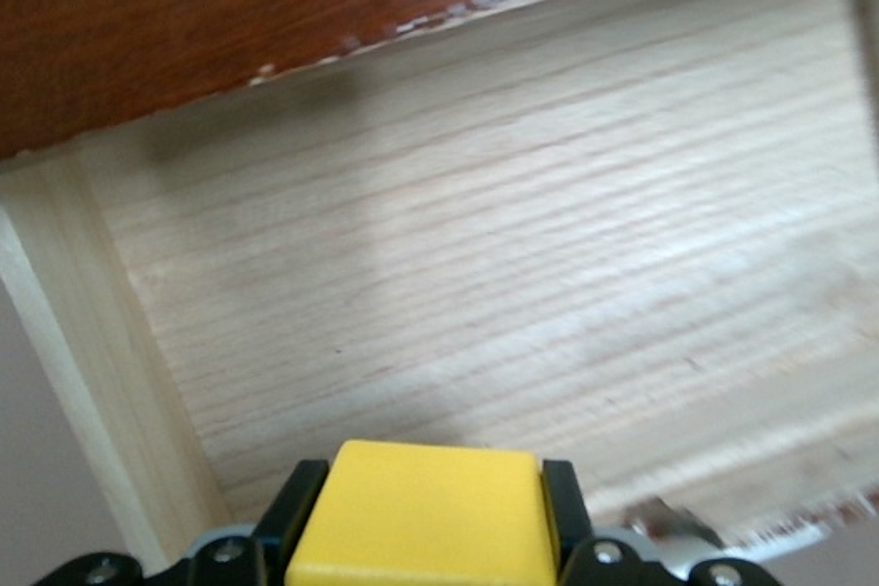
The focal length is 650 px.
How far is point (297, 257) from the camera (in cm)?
24.6
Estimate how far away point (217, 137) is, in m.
0.238
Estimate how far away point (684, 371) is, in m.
0.263
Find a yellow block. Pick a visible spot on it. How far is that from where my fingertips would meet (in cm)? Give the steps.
Where the fingertips would meet: at (438, 496), depth ≈ 16.4 cm
Yellow block: at (422, 560), depth ≈ 11.3 cm
Ahead = object depth − fingertip depth = 11.3 − 16.4 = -5.1 cm
Right of the fingertips ≈ 0.1 cm
Down from the fingertips ≈ -0.7 cm
Total distance = √(ahead² + right² + down²) = √((-5.1)² + 0.1² + (-0.7)²) = 5.1 cm
